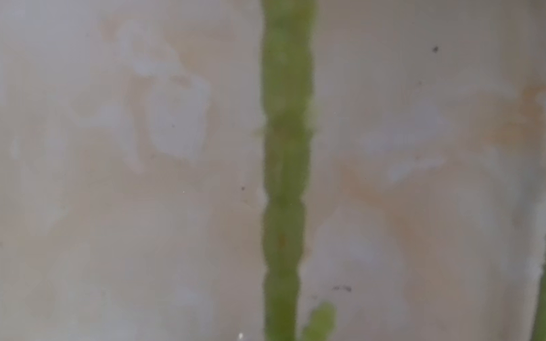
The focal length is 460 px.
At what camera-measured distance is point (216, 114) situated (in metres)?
0.097

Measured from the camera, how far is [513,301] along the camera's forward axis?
0.102 meters

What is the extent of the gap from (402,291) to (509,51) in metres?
0.053

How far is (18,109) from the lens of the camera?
0.097m

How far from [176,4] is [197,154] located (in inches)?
1.15

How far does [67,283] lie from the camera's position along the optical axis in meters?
0.102

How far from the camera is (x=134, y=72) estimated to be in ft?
0.317

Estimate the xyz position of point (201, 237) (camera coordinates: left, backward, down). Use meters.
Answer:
(0.016, -0.100, 0.014)

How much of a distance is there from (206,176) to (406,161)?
4.4 cm

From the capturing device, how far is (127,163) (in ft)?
0.324

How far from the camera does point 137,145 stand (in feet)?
0.323

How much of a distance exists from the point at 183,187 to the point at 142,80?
2.3cm

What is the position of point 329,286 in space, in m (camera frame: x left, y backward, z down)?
(-0.013, -0.102, 0.025)

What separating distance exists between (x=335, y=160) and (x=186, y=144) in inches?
1.27

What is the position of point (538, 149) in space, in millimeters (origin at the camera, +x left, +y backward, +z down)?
(-57, -98, -4)

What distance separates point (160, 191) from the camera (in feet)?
0.326

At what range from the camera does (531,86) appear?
3.82 inches
